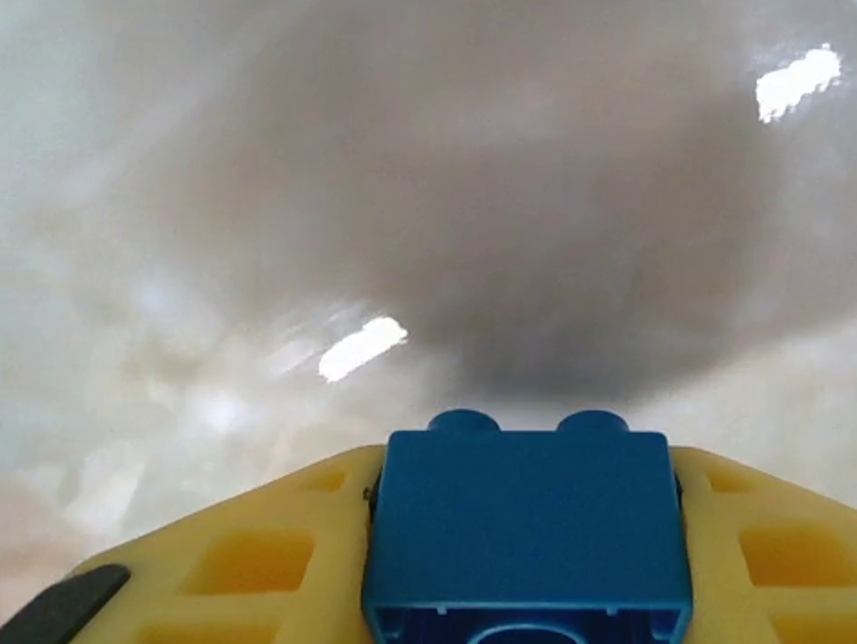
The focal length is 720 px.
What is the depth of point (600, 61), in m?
0.078
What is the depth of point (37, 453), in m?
0.118
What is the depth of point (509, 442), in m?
0.076
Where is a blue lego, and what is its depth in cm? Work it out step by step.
Position in the image: (516, 539)
Edge pixels: (372, 529), (682, 529)
Apparent span = 682 - 372 = 310 px
True span: about 3.0 cm
Distance from the camera = focal length * true span / apparent span = 720 * 3.0 / 310 = 7.0 cm
